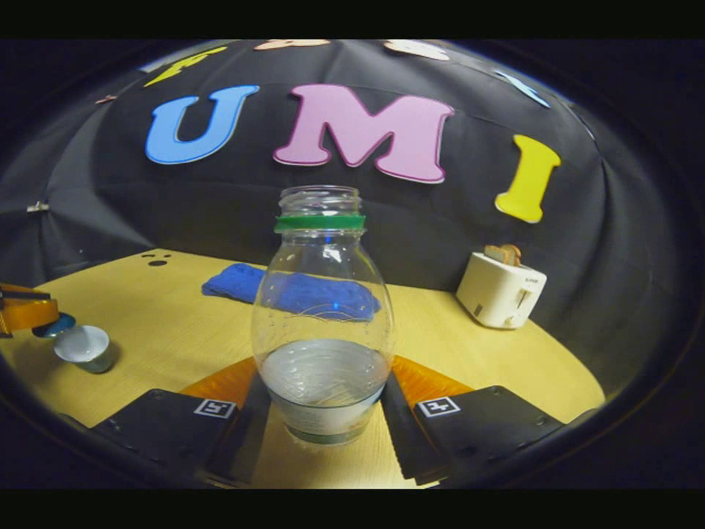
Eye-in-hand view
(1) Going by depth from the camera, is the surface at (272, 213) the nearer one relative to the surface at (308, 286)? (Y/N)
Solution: N
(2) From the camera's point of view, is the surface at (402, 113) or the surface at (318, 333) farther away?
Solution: surface at (402, 113)
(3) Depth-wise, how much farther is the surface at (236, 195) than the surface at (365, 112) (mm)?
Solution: 89
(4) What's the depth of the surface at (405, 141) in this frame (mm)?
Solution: 505
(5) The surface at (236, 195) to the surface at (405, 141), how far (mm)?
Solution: 455
